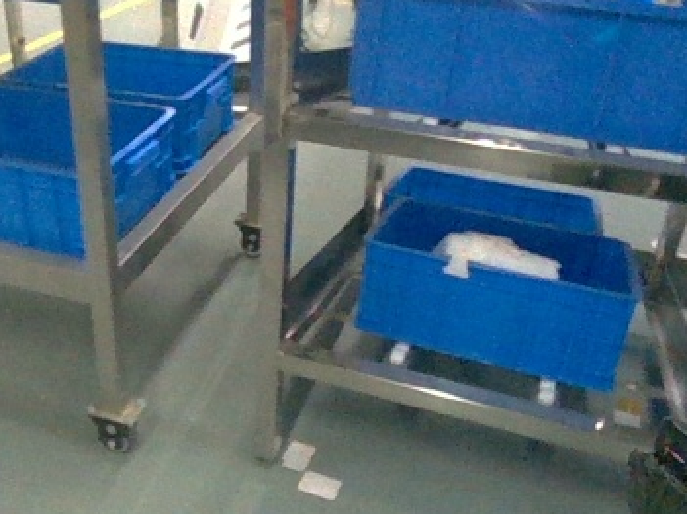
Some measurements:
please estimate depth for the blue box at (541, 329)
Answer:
4.0 feet
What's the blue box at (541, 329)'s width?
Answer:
1.3 feet
